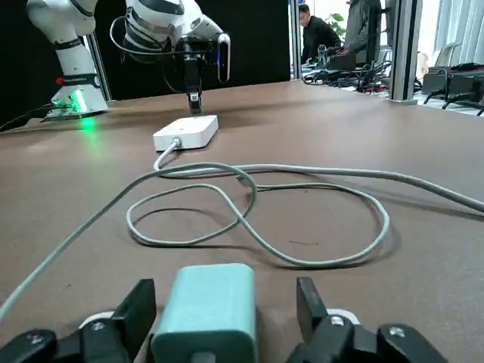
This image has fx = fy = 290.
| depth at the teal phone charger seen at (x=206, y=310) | 12 centimeters |
